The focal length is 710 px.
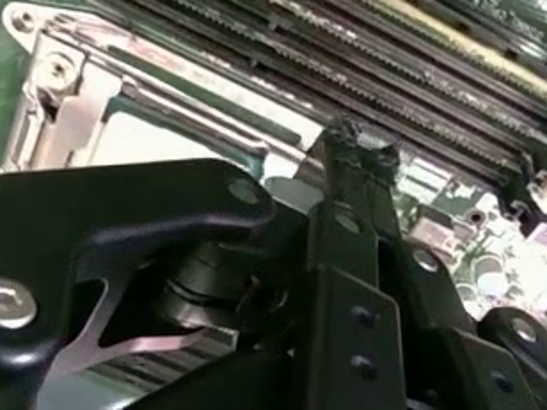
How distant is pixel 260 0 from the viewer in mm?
159

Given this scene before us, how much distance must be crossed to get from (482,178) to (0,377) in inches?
5.37

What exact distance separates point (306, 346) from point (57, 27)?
11.7 cm

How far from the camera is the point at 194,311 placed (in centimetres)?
10.7

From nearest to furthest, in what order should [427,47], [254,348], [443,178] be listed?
1. [254,348]
2. [427,47]
3. [443,178]

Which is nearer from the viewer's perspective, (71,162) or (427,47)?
(427,47)

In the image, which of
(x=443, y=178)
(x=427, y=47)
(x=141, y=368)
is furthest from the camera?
(x=141, y=368)

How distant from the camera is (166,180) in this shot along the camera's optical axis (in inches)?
4.14

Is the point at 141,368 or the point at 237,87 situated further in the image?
the point at 141,368

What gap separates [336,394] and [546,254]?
0.139 metres

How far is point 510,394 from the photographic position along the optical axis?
8.8cm

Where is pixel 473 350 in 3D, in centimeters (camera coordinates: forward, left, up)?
(9.4, -2.7, -2.0)

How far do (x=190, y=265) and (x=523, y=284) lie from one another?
0.423 feet

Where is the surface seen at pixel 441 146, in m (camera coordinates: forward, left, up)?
(0.173, -0.041, 0.014)

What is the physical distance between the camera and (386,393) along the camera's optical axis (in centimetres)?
7.9

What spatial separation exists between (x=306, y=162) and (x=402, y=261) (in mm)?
44

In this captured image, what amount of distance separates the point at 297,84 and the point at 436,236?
0.182ft

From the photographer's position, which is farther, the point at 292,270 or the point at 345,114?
the point at 345,114

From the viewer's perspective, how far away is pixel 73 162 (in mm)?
185

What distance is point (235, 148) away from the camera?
0.178 metres

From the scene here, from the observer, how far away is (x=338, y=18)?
0.518 feet

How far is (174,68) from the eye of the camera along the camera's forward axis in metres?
0.171

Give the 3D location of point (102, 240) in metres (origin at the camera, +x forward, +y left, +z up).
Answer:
(0.089, 0.021, -0.004)
